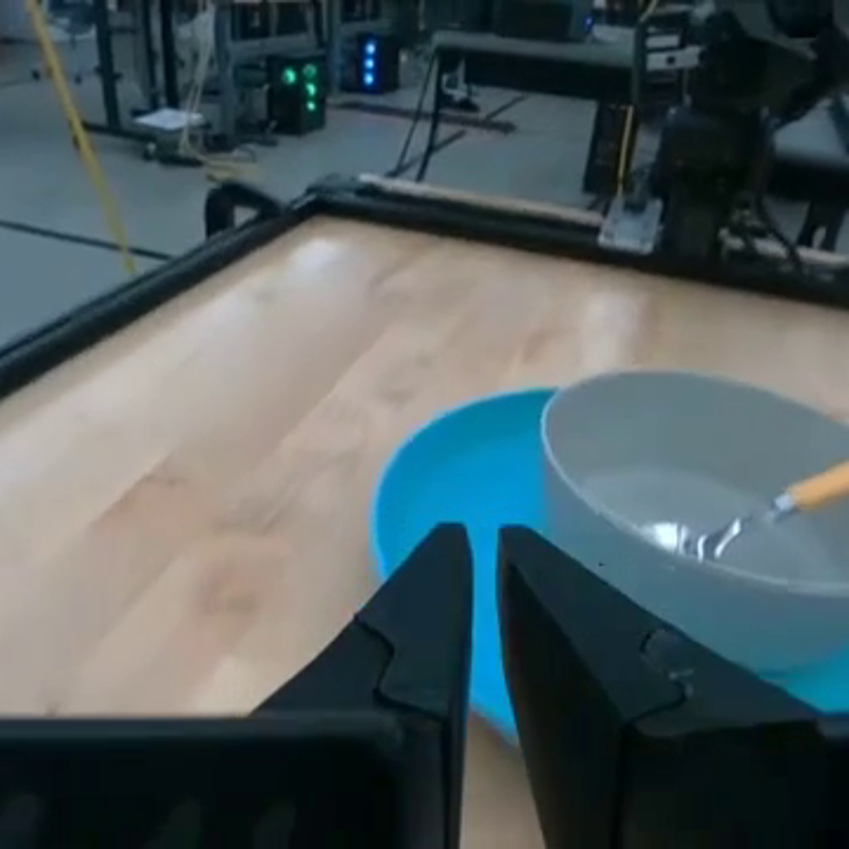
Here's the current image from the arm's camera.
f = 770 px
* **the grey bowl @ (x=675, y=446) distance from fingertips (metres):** 0.29
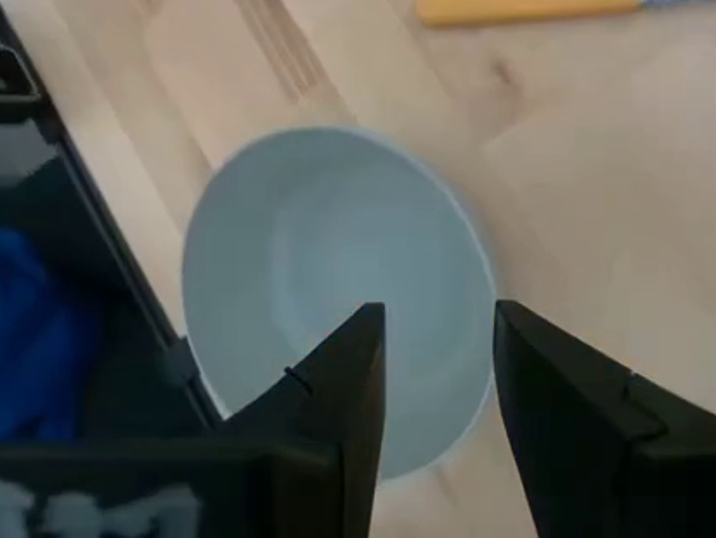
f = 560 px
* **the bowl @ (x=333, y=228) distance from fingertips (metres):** 0.19
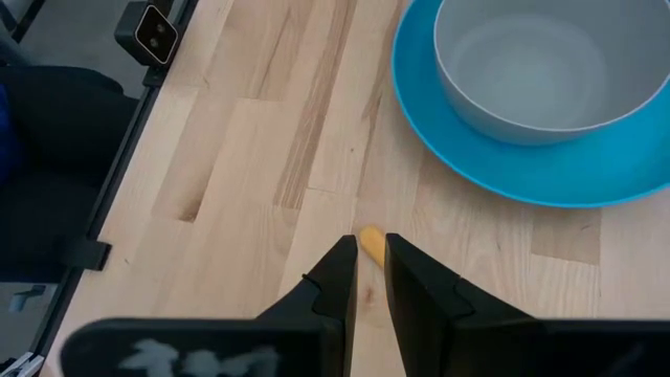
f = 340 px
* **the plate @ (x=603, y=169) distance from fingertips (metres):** 0.24
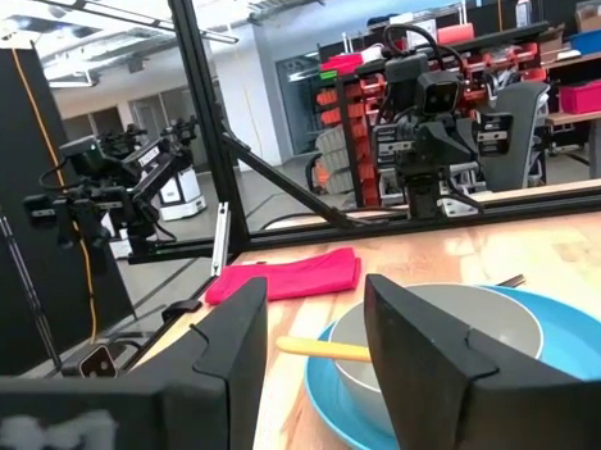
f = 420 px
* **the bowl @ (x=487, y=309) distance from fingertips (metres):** 0.32
